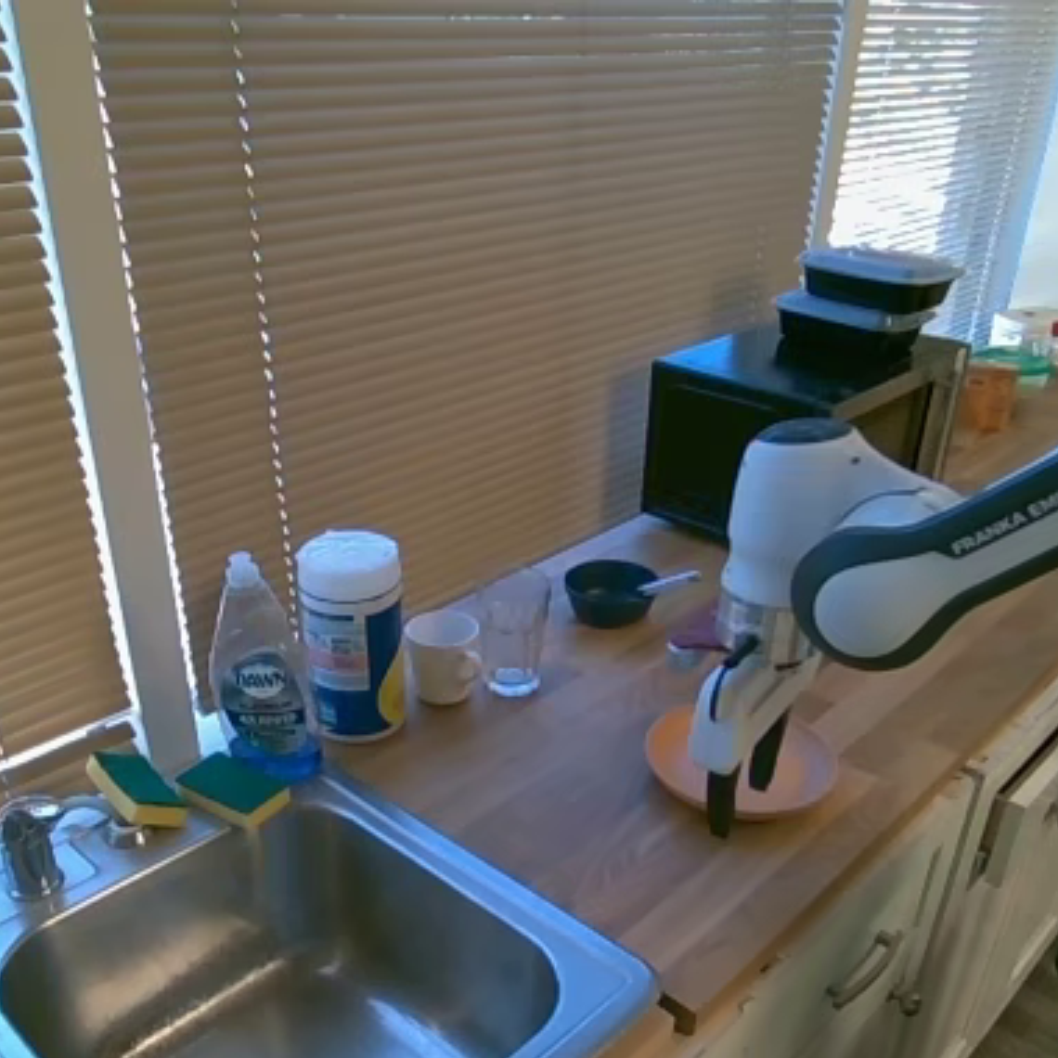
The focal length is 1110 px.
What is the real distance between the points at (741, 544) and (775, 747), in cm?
23.3
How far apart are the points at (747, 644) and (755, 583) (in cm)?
4.9
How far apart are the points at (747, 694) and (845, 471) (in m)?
0.178
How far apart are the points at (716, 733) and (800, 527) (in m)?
0.167
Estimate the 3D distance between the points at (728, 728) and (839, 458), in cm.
21.3
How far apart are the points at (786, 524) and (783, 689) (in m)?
0.171
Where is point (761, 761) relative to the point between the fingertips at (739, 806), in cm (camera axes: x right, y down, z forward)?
2.4, -3.9, 1.5
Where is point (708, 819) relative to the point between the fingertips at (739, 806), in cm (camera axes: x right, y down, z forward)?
-3.6, 0.8, -3.5
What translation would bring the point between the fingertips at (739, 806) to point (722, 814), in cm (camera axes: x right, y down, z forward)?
-2.7, 0.1, -5.0
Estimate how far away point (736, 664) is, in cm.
84.9
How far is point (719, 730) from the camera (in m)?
0.855
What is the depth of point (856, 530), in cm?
74.4
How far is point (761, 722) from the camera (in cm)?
90.6
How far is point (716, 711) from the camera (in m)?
0.850
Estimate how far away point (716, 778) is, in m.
0.924
